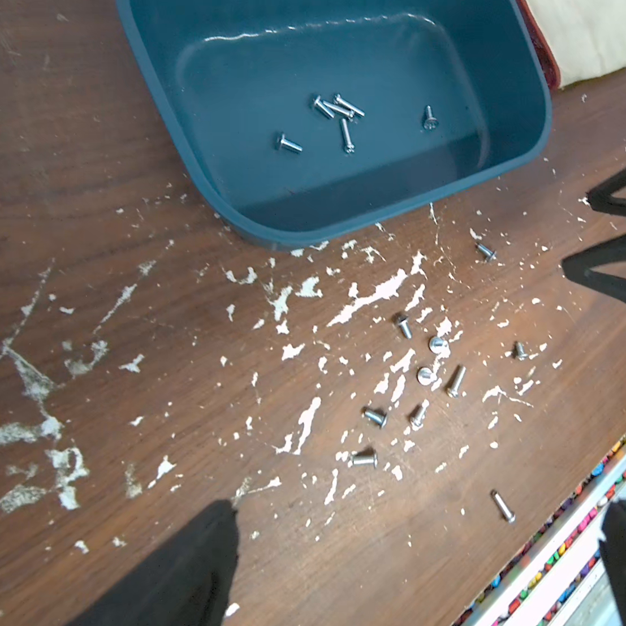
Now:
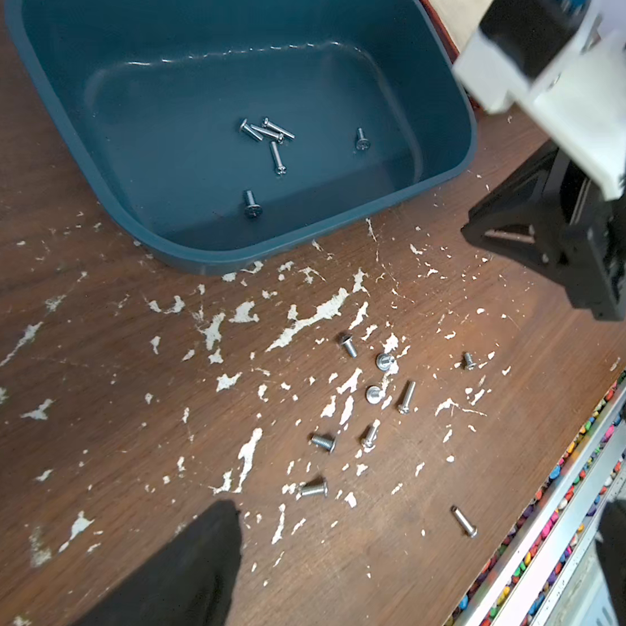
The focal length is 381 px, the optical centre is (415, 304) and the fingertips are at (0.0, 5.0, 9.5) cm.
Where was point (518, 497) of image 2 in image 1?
[558, 490]
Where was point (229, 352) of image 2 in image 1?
[294, 323]
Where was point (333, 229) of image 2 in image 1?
[398, 214]
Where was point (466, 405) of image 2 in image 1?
[513, 394]
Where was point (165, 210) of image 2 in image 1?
[242, 185]
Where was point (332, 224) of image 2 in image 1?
[398, 210]
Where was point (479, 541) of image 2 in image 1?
[516, 526]
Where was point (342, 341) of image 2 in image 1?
[398, 322]
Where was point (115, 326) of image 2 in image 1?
[196, 292]
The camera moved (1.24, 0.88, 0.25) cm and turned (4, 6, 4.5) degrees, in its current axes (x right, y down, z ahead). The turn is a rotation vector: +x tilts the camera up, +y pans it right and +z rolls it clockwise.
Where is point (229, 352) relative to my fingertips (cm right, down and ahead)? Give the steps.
Match in image 1: (294, 323)
Lens distortion: small
Corrected for the turn = (294, 323) rotated by (-4, -6, -4.5) degrees = (250, 363)
Shift in x = 250 - 229 = 21 px
Pixels from centre = 250 - 415 = -165 px
Depth = (focal length * move right - pixels from centre * move ahead) / shift = (381 * 1.24 - (-165) * 0.25) / 21 = (472.44 - (-41.25)) / 21 = 513.69 / 21 = 24.5 cm
Right of the camera ~ -11.9 cm
Down from the camera ~ 2.9 cm
From the fingertips = (right, down, depth) - fingertips = (-11.9, 2.9, 24.5) - (0.0, 5.0, 9.5) = (-11.9, -2.1, 15.0) cm
If I closed now, would that point be between the fingertips? no
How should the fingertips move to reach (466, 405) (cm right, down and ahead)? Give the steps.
Match in image 1: (513, 394)
Lens distortion: small
Corrected for the turn = (513, 394) rotated by (-4, -6, -4.5) degrees = (481, 414)
Shift in x = 481 - 466 = 15 px
Pixels from centre = 481 - 415 = 66 px
Depth = (focal length * move right - pixels from centre * move ahead) / shift = (381 * 1.24 - 66 * 0.25) / 15 = (472.44 - 16.5) / 15 = 455.94 / 15 = 30.4 cm
Right of the camera ~ 4.1 cm
Down from the camera ~ 7.5 cm
From the fingertips = (right, down, depth) - fingertips = (4.1, 7.5, 30.4) - (0.0, 5.0, 9.5) = (4.1, 2.5, 20.9) cm
If I closed now, would that point be between the fingertips? no
